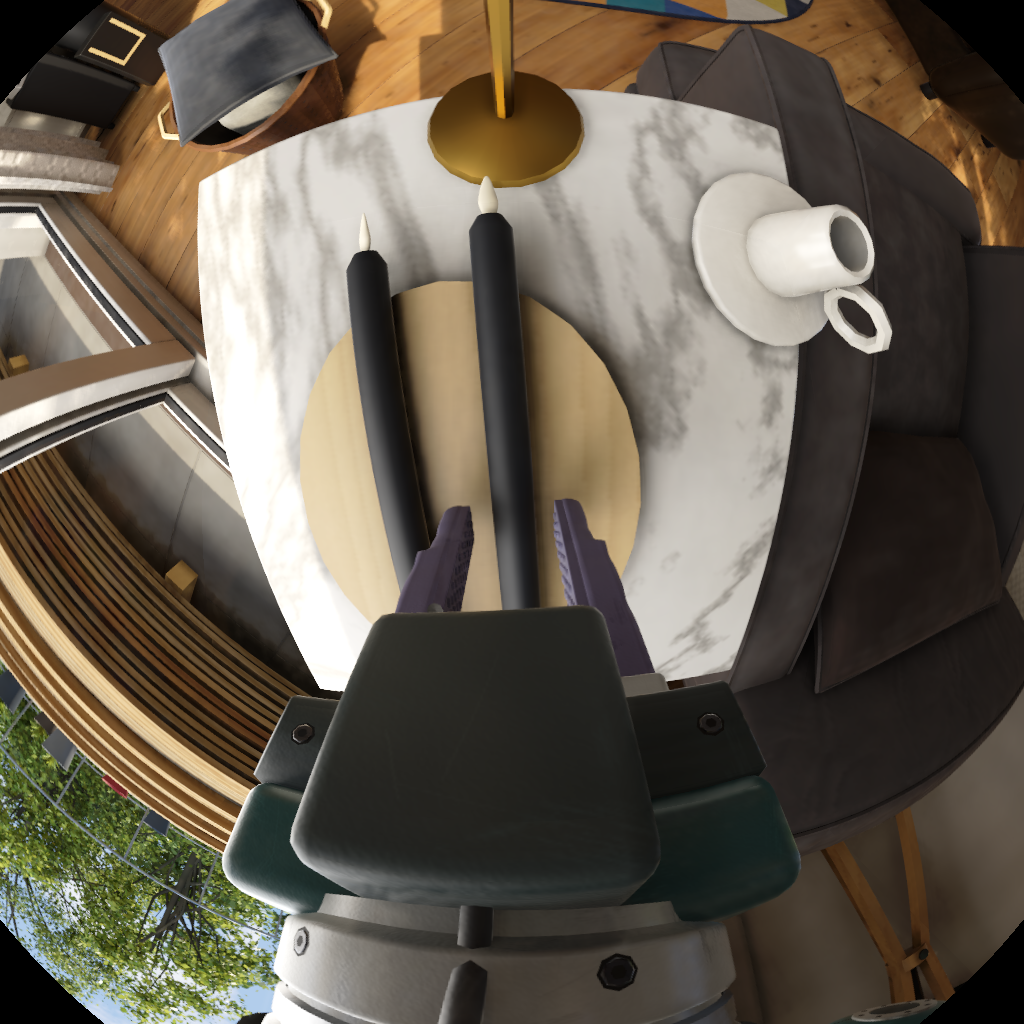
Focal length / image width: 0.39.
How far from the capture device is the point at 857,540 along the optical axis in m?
0.29

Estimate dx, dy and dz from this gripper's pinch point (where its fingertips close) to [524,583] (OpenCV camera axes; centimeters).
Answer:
(0.5, 2.9, 0.9)

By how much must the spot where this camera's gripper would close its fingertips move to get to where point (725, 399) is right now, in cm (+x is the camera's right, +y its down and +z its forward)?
(10.5, -5.9, 0.1)

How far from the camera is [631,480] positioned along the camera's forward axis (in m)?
0.18

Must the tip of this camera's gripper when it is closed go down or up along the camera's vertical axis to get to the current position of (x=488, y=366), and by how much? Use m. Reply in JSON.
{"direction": "up", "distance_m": 0.058}

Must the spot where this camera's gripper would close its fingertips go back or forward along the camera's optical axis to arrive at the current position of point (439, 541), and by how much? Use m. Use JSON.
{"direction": "back", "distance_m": 0.032}

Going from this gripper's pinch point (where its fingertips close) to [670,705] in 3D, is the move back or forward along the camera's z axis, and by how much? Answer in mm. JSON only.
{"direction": "back", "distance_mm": 113}

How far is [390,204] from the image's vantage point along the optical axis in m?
0.13

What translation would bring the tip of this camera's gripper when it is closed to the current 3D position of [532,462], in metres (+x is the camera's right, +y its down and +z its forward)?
(0.009, -0.025, 0.005)

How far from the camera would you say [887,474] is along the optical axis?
0.30 m

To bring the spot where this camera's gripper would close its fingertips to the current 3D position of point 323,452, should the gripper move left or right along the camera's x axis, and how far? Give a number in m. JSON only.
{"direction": "left", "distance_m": 0.090}

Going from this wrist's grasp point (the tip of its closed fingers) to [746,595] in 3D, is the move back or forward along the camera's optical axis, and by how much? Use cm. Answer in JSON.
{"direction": "forward", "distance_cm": 5.2}

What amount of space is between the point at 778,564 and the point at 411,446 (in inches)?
10.59

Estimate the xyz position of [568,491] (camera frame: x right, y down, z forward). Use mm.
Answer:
(26, -9, 179)

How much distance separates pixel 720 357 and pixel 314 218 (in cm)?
20.6

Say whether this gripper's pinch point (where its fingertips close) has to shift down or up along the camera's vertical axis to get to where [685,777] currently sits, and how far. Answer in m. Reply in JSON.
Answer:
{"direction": "down", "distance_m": 0.034}

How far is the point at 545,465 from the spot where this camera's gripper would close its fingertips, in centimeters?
2.9

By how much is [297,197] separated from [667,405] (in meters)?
0.21

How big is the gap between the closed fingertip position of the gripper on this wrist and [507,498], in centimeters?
1.2

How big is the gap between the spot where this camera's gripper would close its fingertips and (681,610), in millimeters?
132
